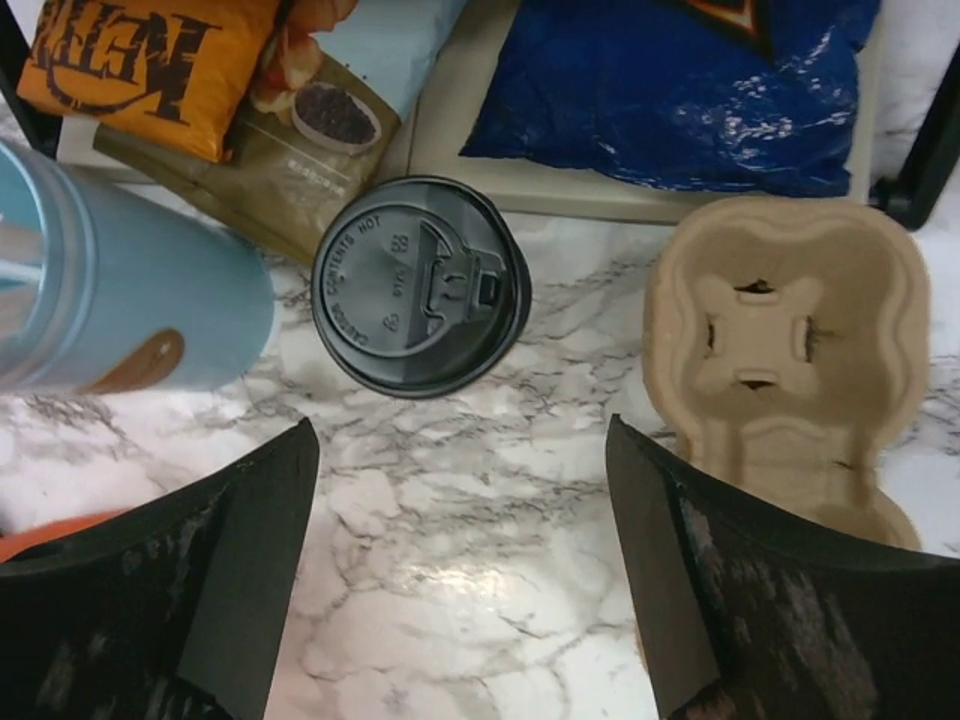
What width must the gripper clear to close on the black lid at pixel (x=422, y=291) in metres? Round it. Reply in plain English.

The true width of the black lid at pixel (x=422, y=291) is 0.08 m.

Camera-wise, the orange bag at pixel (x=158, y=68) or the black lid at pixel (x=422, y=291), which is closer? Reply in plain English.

Looking at the orange bag at pixel (x=158, y=68) and the black lid at pixel (x=422, y=291), what sits nearer the lens is the black lid.

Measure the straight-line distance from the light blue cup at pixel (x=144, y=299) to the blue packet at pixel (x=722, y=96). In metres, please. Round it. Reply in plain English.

Taking depth into account, the light blue cup at pixel (x=144, y=299) and the blue packet at pixel (x=722, y=96) are 0.26 m apart.

